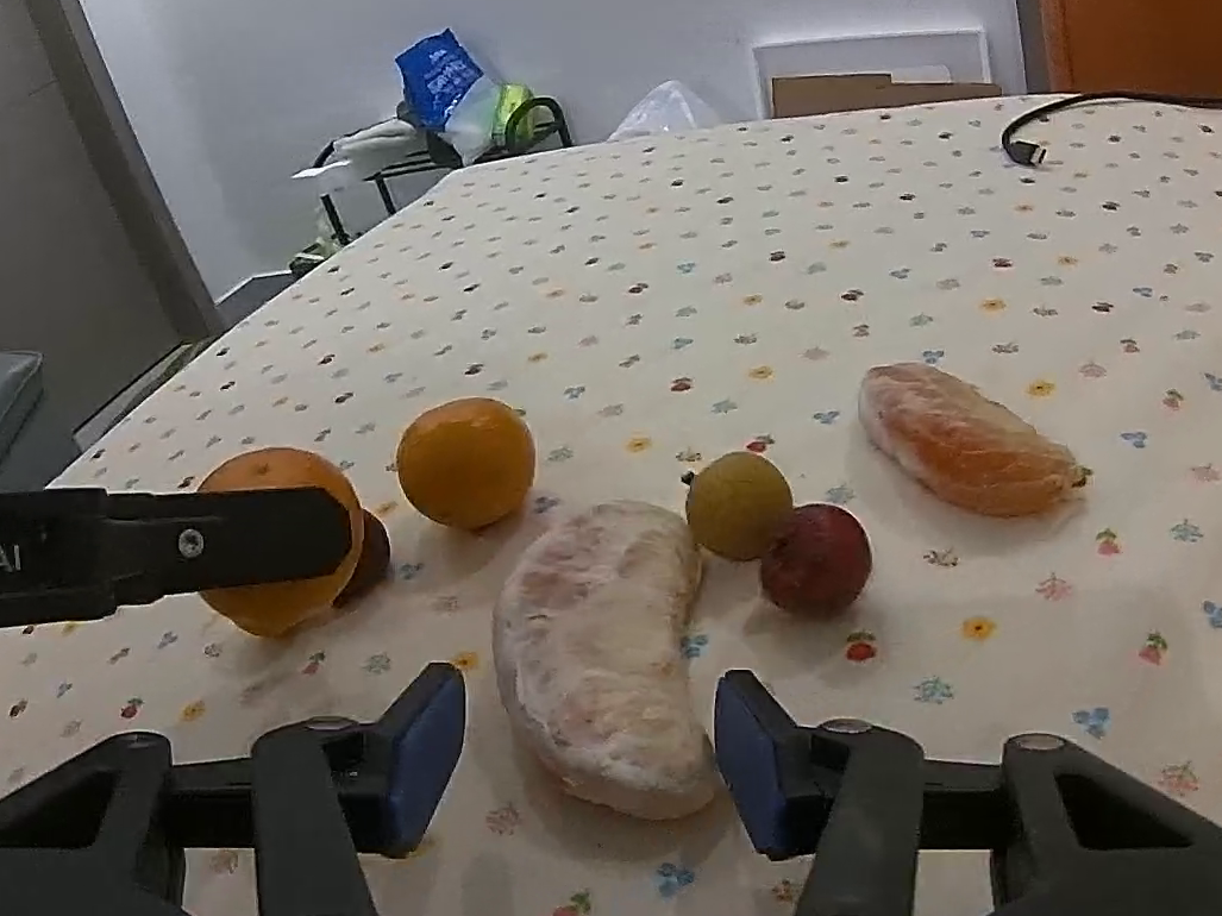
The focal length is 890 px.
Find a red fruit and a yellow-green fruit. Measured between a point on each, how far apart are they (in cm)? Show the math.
Red fruit: at (815, 559), depth: about 17.5 cm
Yellow-green fruit: at (738, 503), depth: about 19.4 cm
Gap across the image: about 1.7 cm
Depth gap = 19.4 - 17.5 = 1.9 cm
Straight-line distance = sqrt(gap across the image^2 + depth gap^2) = sqrt(1.7^2 + 1.9^2) = 2.5 cm
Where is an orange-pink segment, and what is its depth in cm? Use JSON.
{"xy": [967, 440], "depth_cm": 18.7}
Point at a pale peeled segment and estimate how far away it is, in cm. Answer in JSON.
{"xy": [611, 652], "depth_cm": 16.3}
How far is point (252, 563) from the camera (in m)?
0.138
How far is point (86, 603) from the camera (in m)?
0.117
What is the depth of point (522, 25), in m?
1.713
